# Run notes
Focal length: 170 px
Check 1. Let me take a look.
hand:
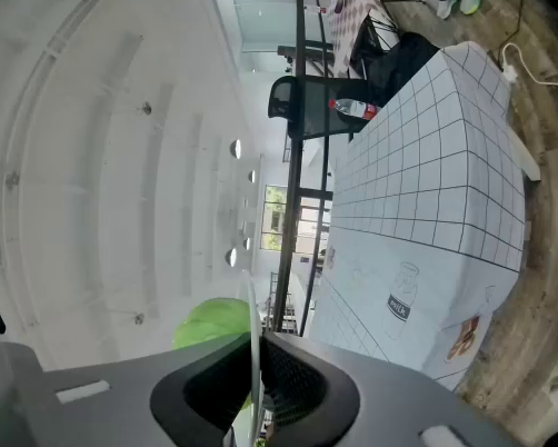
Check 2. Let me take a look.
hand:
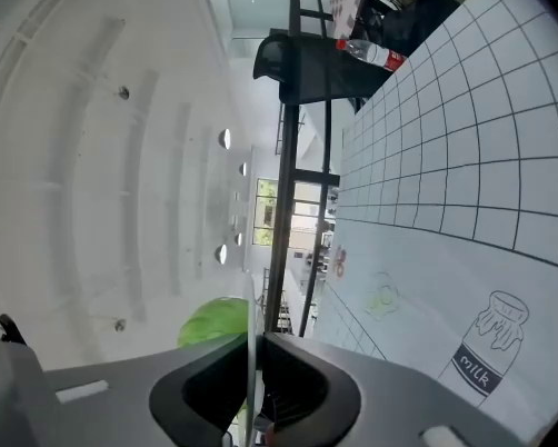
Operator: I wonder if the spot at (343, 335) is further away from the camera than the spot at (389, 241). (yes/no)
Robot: yes
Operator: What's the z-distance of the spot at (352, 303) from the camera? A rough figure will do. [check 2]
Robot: 50 cm
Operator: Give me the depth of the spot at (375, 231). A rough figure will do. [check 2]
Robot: 46 cm
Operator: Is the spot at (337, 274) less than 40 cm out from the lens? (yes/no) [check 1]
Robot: no
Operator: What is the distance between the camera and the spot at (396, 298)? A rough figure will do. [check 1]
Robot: 36 cm
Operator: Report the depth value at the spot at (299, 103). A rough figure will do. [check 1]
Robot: 94 cm
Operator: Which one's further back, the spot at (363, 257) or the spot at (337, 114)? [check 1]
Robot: the spot at (337, 114)
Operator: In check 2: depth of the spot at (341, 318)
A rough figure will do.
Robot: 54 cm
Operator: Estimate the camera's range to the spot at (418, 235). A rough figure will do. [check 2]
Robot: 30 cm
